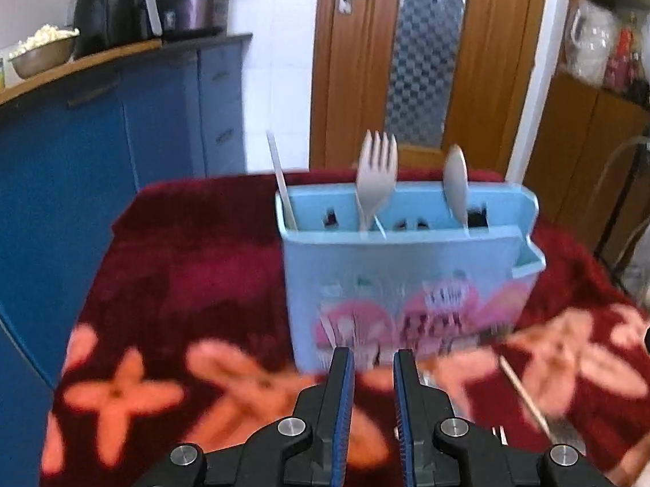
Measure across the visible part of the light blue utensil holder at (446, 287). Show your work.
True span ≈ 12.6 cm
Edge pixels: (406, 182), (420, 356)
Span in pixels = √((420 - 406)² + (356 - 182)²) = 175 px
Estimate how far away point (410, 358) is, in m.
0.110
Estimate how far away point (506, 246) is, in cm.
21.3
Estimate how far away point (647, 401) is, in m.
0.227
